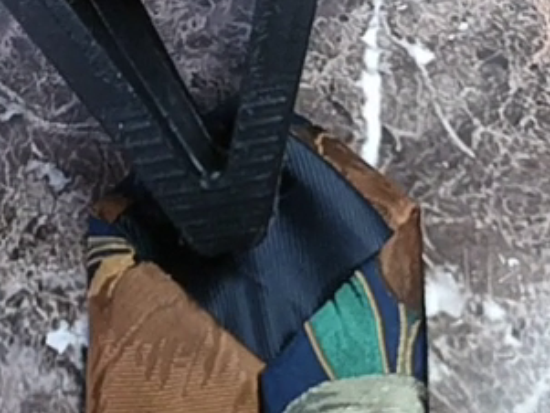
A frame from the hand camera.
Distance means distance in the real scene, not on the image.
distance from point (6, 139) to point (485, 393)?
Approximately 145 mm.

distance from point (276, 360) to point (150, 348)?
Approximately 25 mm.

distance from point (327, 50) to point (86, 260)?
Approximately 89 mm.

Point (150, 348) — depth?
Estimated at 121 mm.

How far does point (6, 139) lie from the point of view of this shot?
Around 172 mm.

From the viewpoint of this shot, is point (485, 393) under 200 mm away? True or false?
true

From the camera's point of view, is point (276, 360) or point (327, 50) farther away?
point (327, 50)

Along the viewing direction, how far away is point (37, 333)?
I'd estimate 140 mm.

